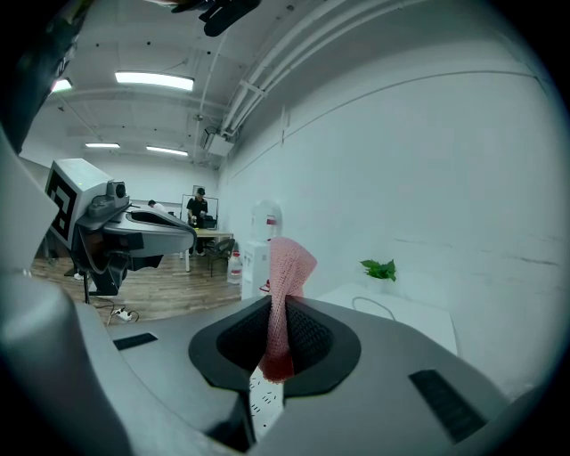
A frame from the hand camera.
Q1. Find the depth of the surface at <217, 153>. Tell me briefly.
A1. Approximately 3.2 metres.

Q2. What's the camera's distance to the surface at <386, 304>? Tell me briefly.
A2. Looks like 0.5 metres.

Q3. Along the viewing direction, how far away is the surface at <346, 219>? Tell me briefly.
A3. Estimated at 0.9 metres.

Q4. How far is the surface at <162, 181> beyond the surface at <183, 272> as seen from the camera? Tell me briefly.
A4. Something like 1.6 metres.

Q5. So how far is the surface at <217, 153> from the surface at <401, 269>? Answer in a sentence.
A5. The distance is about 4.3 metres.

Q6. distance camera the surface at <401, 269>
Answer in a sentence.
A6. It's 0.6 metres away.

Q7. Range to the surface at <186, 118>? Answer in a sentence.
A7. I'd estimate 2.3 metres.

